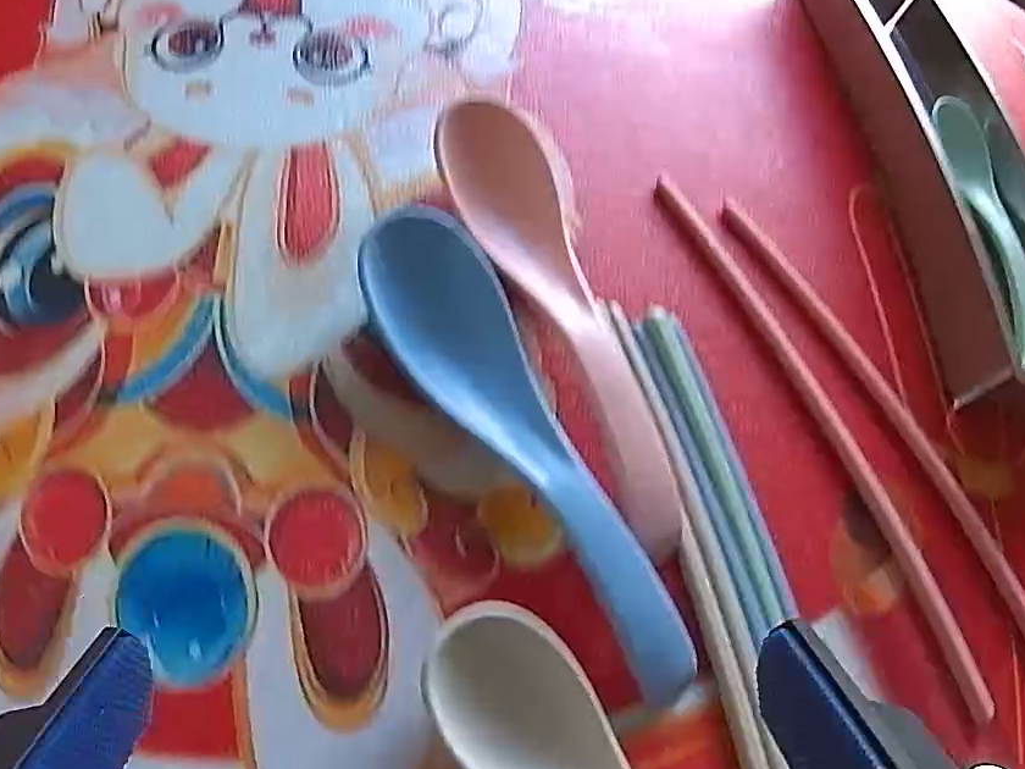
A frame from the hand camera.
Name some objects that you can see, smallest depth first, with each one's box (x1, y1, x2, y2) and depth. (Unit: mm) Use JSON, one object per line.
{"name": "blue spoon", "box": [359, 206, 697, 708], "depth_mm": 197}
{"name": "pink chopstick", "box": [656, 175, 996, 727], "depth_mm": 199}
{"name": "pink spoon", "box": [437, 100, 681, 559], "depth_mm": 219}

